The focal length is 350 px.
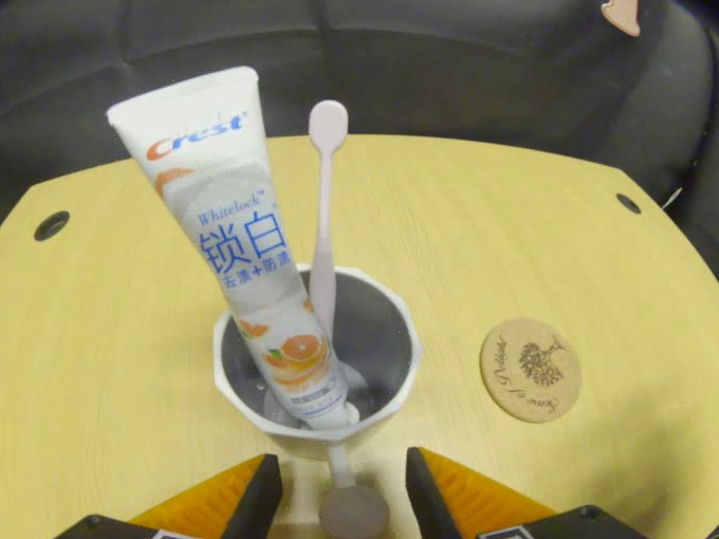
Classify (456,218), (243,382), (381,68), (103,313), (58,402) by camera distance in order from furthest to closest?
(381,68) → (456,218) → (103,313) → (58,402) → (243,382)

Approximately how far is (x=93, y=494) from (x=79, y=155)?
644mm

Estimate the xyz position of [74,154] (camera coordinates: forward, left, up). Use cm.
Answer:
(44.2, 53.2, 27.4)

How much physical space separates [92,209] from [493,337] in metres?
0.466

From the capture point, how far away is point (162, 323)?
22.9cm

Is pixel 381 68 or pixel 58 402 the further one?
pixel 381 68

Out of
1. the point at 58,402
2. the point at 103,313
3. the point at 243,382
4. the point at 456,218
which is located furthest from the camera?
the point at 456,218

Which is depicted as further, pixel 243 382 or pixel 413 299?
pixel 413 299

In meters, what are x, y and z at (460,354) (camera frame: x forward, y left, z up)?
(0.238, -0.077, -0.070)

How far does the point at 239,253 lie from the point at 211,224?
0.012m

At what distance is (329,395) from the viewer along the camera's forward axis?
0.122m

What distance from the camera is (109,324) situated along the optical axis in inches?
8.72

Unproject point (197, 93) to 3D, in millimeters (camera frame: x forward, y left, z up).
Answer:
(73, 42, 56)

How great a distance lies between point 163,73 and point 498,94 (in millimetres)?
591

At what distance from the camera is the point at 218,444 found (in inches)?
6.88

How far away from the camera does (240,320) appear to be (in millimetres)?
101

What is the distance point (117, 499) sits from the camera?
13.0 cm

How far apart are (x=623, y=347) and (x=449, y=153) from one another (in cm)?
36.0

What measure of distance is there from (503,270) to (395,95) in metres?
0.411

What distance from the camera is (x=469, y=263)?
0.302 meters

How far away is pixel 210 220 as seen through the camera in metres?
0.085

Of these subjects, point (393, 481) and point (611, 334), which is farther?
point (611, 334)

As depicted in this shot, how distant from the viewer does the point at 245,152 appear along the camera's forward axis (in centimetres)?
8.3
